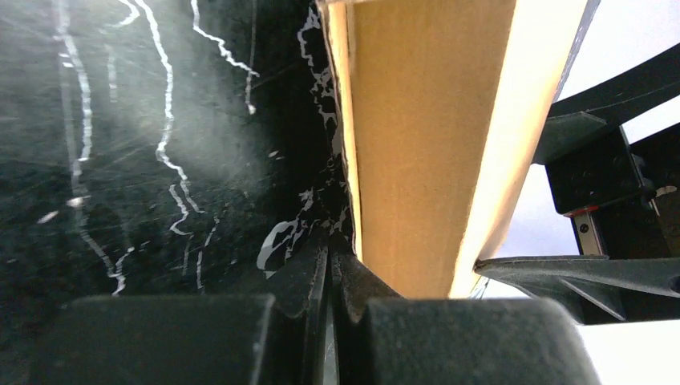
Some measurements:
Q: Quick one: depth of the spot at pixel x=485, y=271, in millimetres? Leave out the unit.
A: 180
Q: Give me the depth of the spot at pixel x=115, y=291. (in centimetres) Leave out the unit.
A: 8.8
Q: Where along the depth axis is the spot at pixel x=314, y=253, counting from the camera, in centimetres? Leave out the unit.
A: 11.2
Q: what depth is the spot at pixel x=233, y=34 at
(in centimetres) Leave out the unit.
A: 8.5
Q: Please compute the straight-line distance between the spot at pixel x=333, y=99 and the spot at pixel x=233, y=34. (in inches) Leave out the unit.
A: 1.8
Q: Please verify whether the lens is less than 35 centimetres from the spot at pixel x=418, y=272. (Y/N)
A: Y.
